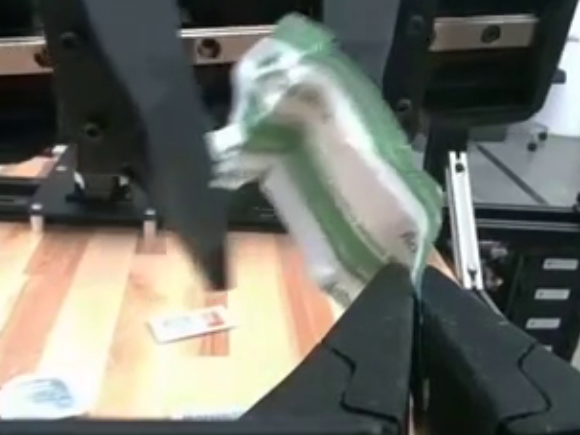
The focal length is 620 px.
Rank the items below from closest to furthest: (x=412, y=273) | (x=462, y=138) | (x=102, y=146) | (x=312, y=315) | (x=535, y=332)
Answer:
(x=412, y=273)
(x=102, y=146)
(x=312, y=315)
(x=462, y=138)
(x=535, y=332)

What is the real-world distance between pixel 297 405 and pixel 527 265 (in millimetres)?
713

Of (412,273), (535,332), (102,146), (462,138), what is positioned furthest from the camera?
(535,332)

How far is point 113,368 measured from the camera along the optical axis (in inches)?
17.82

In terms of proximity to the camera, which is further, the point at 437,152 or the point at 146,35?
the point at 437,152

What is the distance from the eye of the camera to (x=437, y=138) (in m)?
0.65

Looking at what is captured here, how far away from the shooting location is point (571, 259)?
0.72 meters

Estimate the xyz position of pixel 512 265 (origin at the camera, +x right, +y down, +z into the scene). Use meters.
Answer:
(0.263, 0.057, 0.714)

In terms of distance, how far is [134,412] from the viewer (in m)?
0.41

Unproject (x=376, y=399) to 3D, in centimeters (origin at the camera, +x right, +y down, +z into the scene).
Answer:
(0.9, 1.8, 6.2)

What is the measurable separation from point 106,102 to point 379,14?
0.229 ft

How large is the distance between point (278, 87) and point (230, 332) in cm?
40.9

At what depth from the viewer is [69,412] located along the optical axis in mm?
402

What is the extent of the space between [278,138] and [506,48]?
3.99 inches

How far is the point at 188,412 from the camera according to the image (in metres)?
0.42

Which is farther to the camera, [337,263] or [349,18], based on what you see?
[349,18]

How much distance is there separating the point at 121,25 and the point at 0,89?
0.200 feet

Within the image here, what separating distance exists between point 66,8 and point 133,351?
36.8 cm

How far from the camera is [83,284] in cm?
54.9

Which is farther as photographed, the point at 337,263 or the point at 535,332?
the point at 535,332

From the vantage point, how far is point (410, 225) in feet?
0.34

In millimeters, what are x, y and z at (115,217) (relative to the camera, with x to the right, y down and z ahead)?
(-172, -1, 640)

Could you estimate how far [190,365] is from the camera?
0.46m
